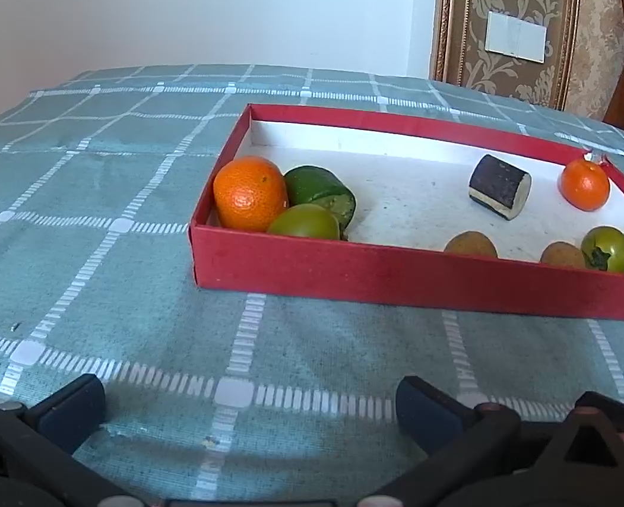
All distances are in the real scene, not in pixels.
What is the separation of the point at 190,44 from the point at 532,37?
0.75m

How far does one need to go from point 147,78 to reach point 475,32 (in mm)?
662

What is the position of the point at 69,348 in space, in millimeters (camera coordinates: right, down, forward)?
(-99, 39, 159)

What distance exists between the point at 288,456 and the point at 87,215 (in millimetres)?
197

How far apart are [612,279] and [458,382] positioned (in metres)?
0.10

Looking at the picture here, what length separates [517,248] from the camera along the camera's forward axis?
255 mm

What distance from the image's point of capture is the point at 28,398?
0.444 feet

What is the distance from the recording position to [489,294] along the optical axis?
0.19 metres

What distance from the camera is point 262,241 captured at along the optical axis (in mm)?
180

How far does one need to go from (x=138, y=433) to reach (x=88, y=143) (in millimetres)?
294

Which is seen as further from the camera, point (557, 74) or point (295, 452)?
point (557, 74)

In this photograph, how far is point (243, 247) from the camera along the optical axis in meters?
0.18

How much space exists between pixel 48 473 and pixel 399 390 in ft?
0.36

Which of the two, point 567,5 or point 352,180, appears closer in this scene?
point 352,180

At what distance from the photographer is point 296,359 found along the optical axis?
170 mm

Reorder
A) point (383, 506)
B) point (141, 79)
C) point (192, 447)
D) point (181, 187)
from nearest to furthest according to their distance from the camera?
point (383, 506), point (192, 447), point (181, 187), point (141, 79)

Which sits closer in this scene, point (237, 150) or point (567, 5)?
point (237, 150)

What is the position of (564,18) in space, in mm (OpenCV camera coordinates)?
(621, -556, 821)

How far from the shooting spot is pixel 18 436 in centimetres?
7.0

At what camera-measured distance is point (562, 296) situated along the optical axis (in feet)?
0.63

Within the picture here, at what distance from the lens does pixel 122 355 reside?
16.0cm

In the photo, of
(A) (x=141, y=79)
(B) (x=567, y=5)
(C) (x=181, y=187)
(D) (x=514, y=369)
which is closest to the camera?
(D) (x=514, y=369)

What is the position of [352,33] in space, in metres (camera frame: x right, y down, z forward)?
(0.097, -0.457, 0.842)
